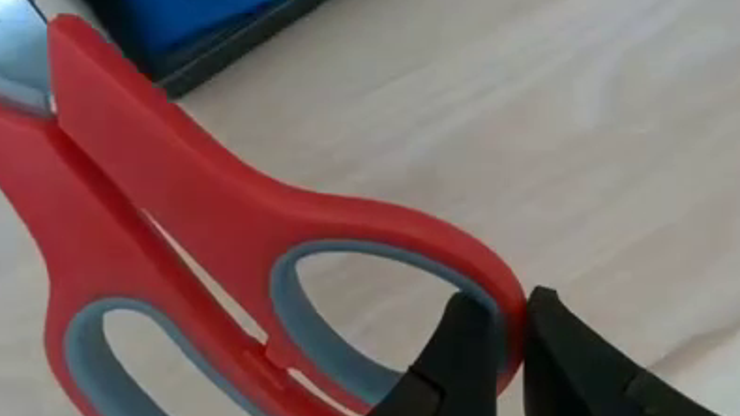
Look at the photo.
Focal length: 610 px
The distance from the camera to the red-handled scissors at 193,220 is 0.105 metres.
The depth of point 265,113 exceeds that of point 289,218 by 0.106 metres.
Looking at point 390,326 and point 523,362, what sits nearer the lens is point 523,362.
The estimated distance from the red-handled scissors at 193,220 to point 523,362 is 0.059 metres.
